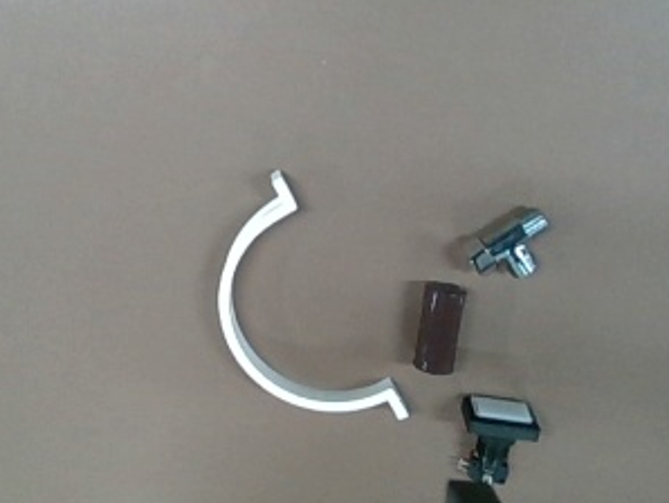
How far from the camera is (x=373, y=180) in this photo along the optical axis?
62.4 cm

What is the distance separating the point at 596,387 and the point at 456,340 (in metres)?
0.108

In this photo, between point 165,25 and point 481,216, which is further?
point 481,216

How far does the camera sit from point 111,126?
0.607m

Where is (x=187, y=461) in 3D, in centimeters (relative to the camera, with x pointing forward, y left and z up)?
(66.9, 11.4, -16.0)

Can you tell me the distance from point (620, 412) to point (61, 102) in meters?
0.467

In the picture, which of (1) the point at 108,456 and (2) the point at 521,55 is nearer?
(2) the point at 521,55

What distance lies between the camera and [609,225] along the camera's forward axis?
0.638 m

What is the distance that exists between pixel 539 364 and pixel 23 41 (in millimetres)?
440

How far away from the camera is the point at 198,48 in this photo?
59.7 centimetres

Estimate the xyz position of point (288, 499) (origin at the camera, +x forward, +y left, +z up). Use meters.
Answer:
(0.679, 0.037, -0.190)

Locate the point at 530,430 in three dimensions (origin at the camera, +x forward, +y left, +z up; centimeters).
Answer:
(63.8, -13.6, -12.5)

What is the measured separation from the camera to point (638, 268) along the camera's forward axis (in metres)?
0.647

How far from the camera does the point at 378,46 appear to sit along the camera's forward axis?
1.975 feet

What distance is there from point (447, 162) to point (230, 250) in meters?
0.166

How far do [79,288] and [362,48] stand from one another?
0.270 meters

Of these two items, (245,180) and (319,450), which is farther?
(319,450)

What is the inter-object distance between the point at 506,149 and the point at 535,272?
92 millimetres

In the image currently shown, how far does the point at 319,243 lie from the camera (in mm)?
633

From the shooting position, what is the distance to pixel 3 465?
66.5 cm

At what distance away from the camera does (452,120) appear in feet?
2.022
